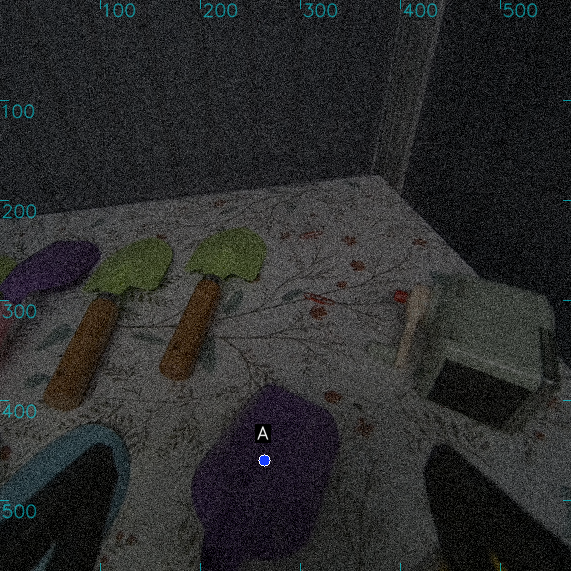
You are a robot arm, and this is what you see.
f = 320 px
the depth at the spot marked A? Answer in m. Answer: 0.172 meters or so.
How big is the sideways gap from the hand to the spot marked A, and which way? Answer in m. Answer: Something like 0.005 meters to the left.
